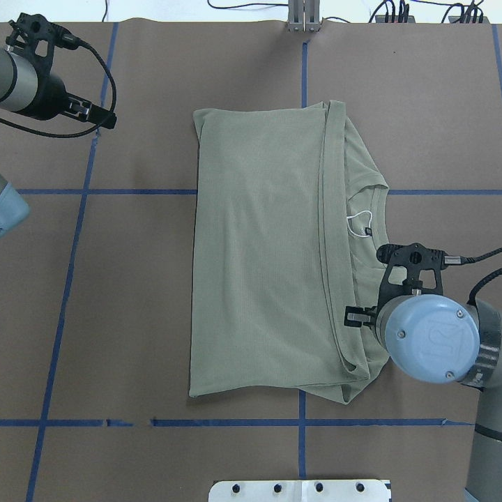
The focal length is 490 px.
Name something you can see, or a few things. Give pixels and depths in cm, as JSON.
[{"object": "aluminium clamp post", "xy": [303, 14], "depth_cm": 99.0}]
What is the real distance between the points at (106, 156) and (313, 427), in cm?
62.2
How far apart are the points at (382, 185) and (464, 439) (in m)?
0.450
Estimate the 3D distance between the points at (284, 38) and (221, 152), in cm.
30.9
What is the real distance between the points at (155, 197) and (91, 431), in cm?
40.5
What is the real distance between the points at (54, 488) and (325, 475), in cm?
40.1
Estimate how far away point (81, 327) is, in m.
0.805
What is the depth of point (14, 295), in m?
0.824
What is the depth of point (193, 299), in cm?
82.2
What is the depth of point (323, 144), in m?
0.928
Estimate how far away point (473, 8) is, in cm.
113.5
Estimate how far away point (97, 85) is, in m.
0.978
